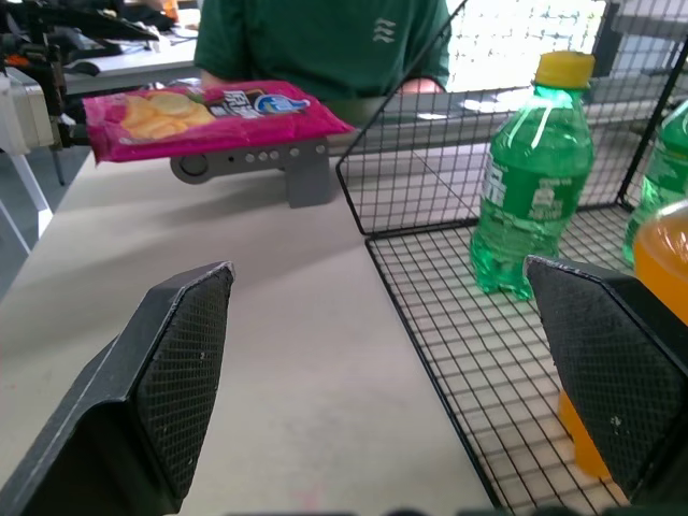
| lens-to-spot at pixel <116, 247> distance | 36.2 centimetres |
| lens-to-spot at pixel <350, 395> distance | 23.7 centimetres |
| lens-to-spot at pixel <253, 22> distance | 80.3 centimetres |
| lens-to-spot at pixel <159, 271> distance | 33.4 centimetres |
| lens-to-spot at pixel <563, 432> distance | 21.7 centimetres |
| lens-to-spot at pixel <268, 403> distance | 23.3 centimetres |
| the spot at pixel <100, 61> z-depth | 104.4 centimetres |
